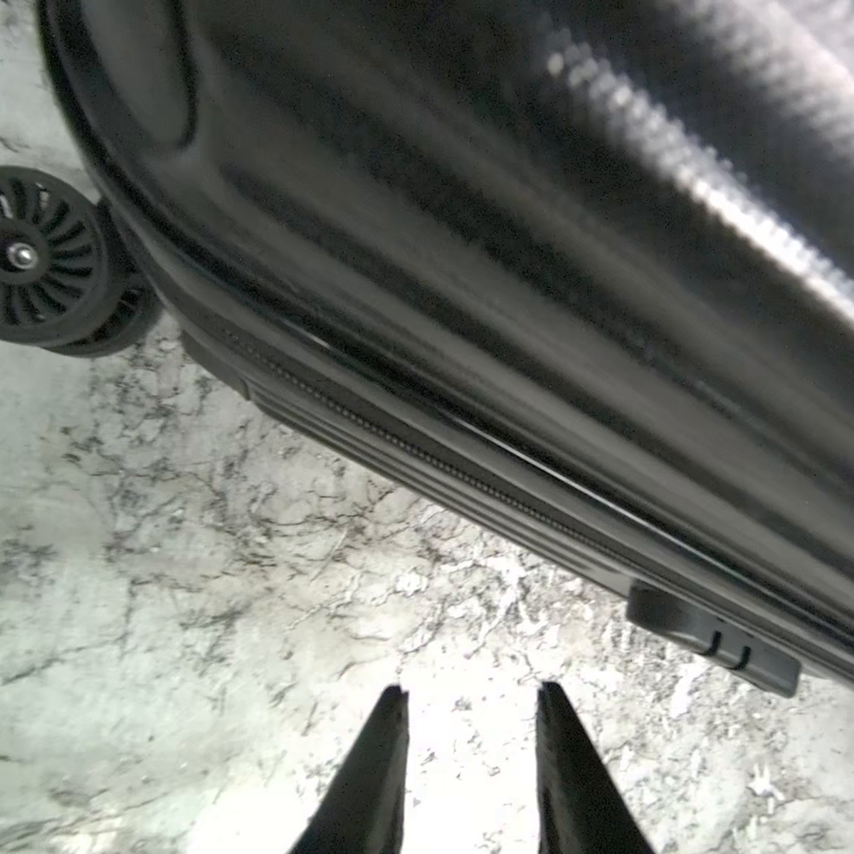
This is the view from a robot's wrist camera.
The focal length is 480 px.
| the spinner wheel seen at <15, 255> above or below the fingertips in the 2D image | Above. |
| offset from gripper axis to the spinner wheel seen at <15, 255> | Left 13.9 cm, then up 6.8 cm. |
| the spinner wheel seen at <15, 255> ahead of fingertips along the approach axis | 9.4 cm. |
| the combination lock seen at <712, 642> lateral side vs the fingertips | Right. |
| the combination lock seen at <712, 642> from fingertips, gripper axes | Right 8.8 cm, then down 5.0 cm, then forward 5.7 cm. |
